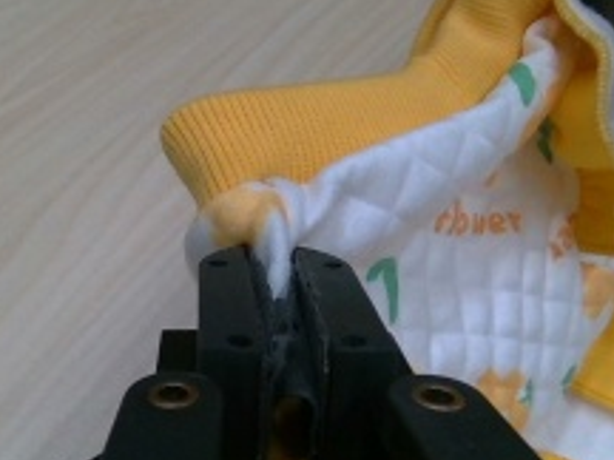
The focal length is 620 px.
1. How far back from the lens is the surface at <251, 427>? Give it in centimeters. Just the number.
7.9
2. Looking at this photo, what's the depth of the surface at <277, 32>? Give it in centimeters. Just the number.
31.1
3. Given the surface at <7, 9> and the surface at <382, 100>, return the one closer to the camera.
surface at <382, 100>
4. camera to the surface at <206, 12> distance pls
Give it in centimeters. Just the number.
31.5
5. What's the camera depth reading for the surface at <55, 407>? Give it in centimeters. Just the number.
18.4
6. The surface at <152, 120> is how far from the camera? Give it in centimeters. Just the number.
26.5
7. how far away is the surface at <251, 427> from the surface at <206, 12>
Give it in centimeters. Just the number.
27.6
